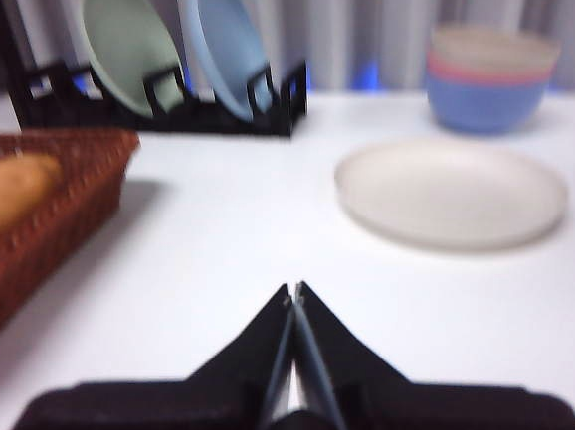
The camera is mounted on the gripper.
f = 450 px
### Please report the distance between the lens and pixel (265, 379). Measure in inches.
The camera is 3.1 inches from pixel (265, 379).

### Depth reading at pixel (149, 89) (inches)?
That's 23.8 inches.

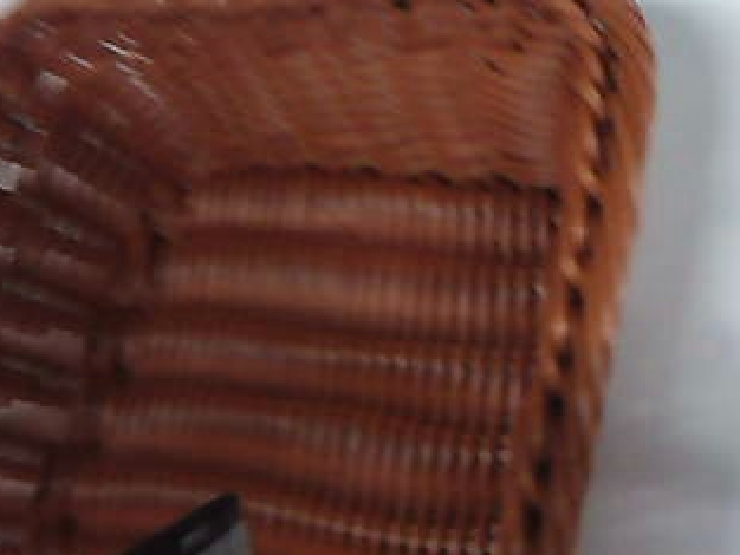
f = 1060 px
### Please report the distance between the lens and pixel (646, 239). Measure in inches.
The camera is 10.4 inches from pixel (646, 239).

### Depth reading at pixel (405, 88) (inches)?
That's 10.5 inches.

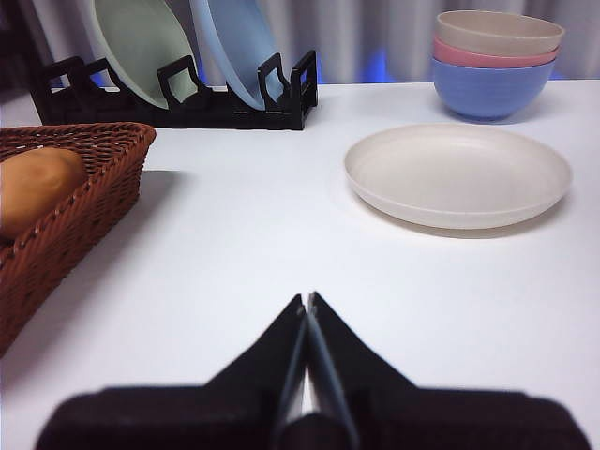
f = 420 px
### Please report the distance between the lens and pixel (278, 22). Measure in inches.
The camera is 29.1 inches from pixel (278, 22).

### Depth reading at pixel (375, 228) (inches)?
That's 14.1 inches.

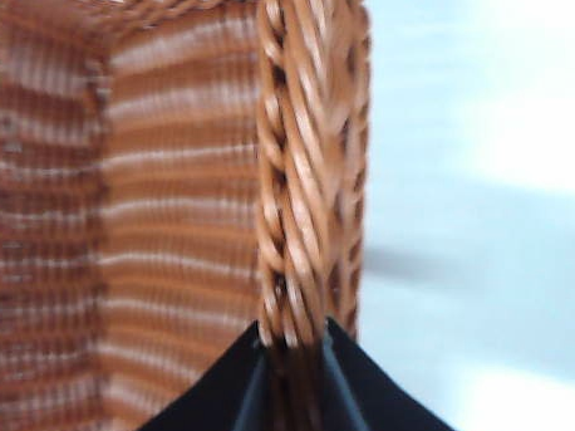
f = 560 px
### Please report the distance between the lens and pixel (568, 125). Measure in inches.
The camera is 8.2 inches from pixel (568, 125).

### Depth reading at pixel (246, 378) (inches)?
That's 3.9 inches.

